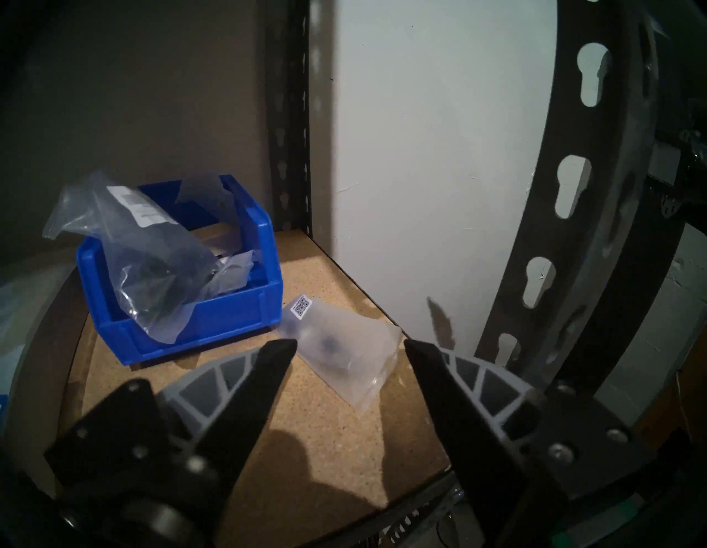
The distance between the lens and the spot at (227,236) is 21.7 cm.
The distance between the lens and the frosted pouch at (344,356) is 15.0 cm.
The distance between the lens and the spot at (425,353) is 9.9 cm.
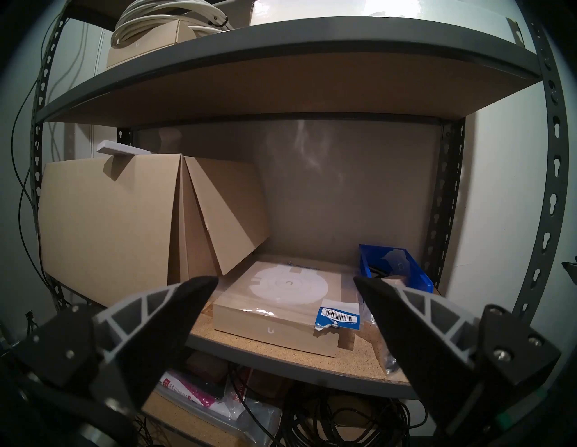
The distance between the lens and the packet at (338,317) is 27.4 cm.
The distance between the lens and the spot at (354,80) is 26.2 cm.
The distance between the lens and the spot at (205,413) is 42.7 cm.
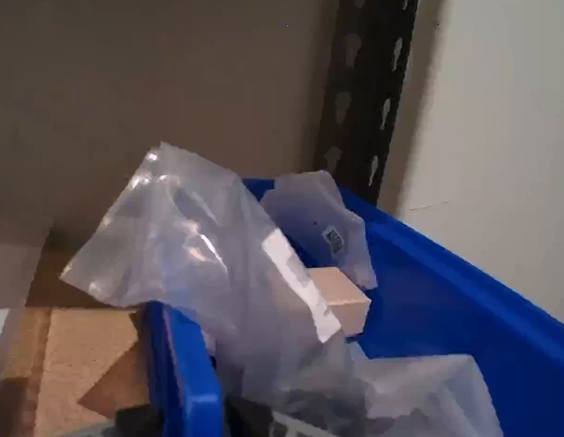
The distance between the lens and the blue case at (510,336) is 13.9 cm.
The distance between the lens and the spot at (540,217) is 44.1 cm.
The distance between the lens and the flat tan box at (85,340) is 20.4 cm.
